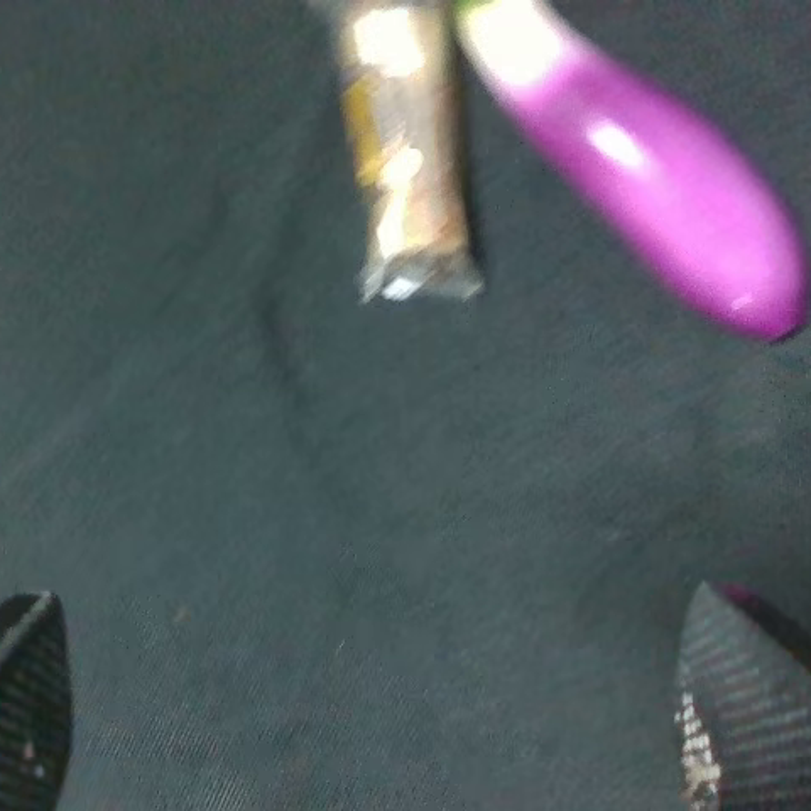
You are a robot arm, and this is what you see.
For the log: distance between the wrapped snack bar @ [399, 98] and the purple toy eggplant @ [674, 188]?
11.1 cm
